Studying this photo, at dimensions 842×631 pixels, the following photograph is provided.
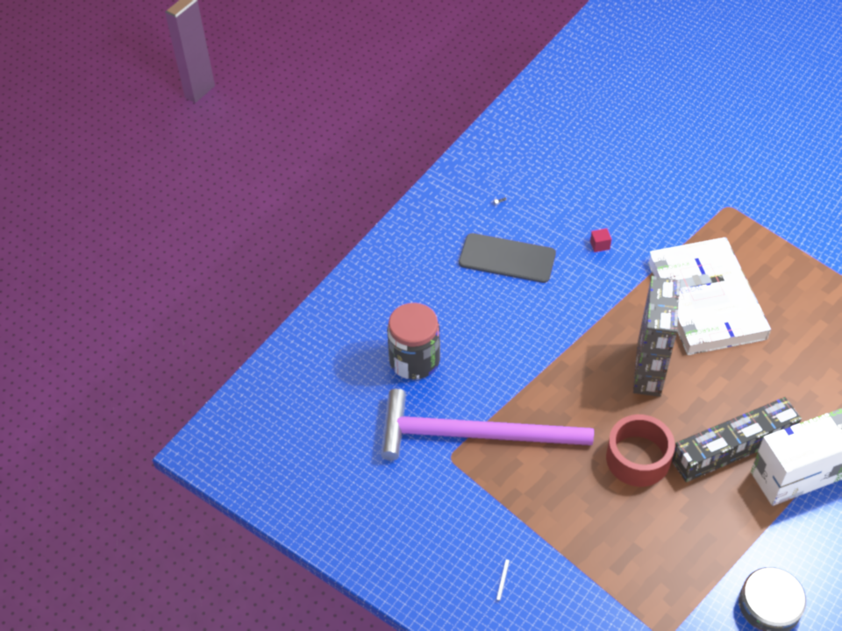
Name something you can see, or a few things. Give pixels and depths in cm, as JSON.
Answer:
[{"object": "block", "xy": [600, 240], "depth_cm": 202.6}]

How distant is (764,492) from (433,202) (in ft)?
2.448

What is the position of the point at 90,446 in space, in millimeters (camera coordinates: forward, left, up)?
(2913, 787, -312)

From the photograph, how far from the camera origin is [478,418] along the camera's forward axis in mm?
1854

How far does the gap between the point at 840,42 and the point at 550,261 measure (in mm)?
802

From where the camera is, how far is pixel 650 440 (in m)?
1.824

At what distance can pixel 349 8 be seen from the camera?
3862 mm

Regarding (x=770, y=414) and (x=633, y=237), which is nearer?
(x=770, y=414)

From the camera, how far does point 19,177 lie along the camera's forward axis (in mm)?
3449

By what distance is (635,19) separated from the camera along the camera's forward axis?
7.872ft

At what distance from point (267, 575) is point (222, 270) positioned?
0.891 metres

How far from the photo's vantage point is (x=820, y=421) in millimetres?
1722

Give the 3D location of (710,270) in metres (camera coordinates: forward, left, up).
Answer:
(1.981, -0.470, 0.073)

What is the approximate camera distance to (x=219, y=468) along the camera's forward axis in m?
1.811

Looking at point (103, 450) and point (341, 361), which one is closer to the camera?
point (341, 361)

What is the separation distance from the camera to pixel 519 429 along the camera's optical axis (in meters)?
1.810

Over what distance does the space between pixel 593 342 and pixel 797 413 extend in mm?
327

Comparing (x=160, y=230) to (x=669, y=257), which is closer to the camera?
(x=669, y=257)
